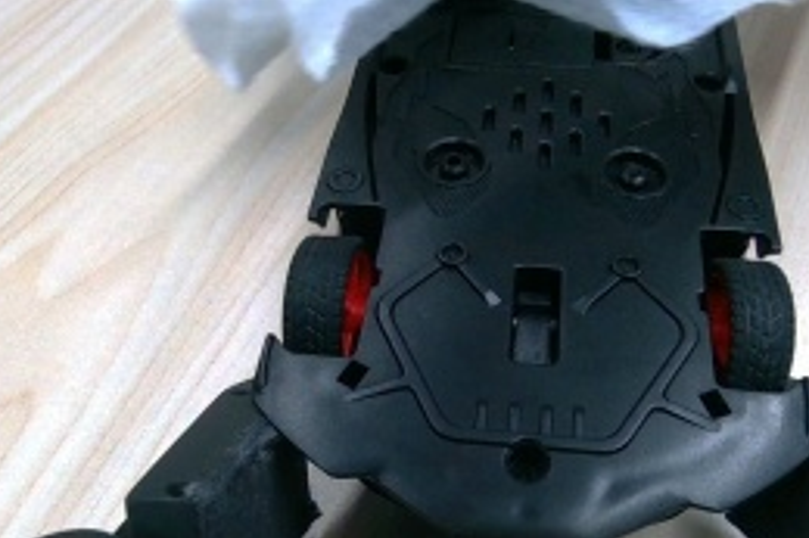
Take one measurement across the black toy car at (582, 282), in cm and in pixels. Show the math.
Actual size ≈ 5.8 cm
Edge pixels: (301, 251), (793, 306)
Apparent size = √((793 − 301)² + (306 − 251)²) = 495 px
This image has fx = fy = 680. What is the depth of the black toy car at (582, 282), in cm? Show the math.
Distance = focal length × actual size ÷ apparent size = 680 × 5.8 ÷ 495 = 8.0 cm
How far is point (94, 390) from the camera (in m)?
0.125
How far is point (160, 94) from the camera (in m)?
0.165
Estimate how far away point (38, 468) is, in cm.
11.8
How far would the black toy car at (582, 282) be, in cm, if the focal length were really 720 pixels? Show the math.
Distance = focal length × actual size ÷ apparent size = 720 × 5.8 ÷ 495 = 8.4 cm
